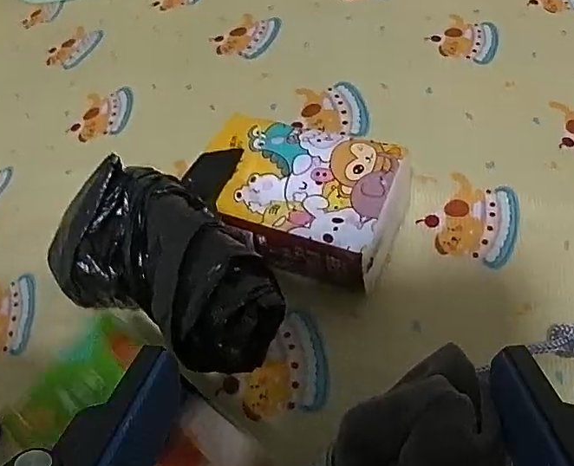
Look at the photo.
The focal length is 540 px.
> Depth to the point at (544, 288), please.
16.7 centimetres
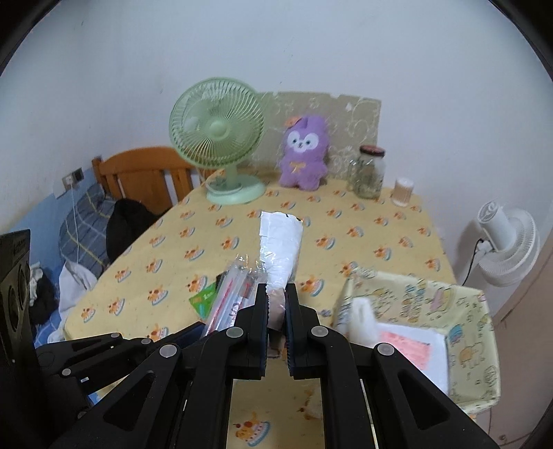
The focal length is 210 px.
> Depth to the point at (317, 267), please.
36.2 centimetres
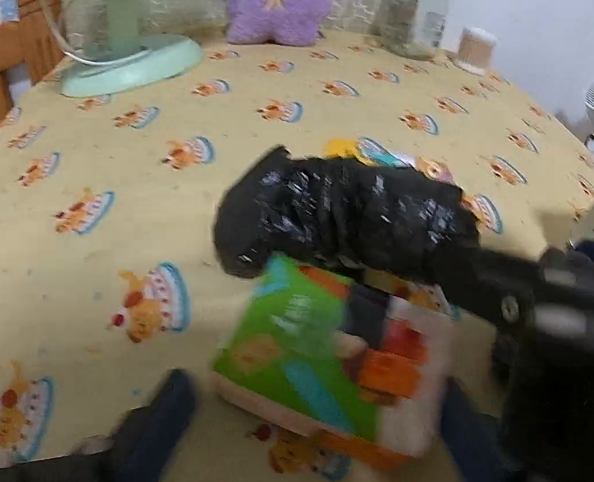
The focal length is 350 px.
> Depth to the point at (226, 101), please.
27.5 centimetres
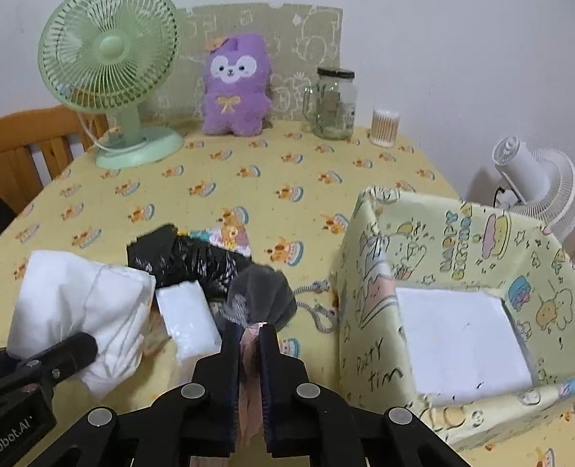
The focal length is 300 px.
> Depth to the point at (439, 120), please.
64.1 centimetres
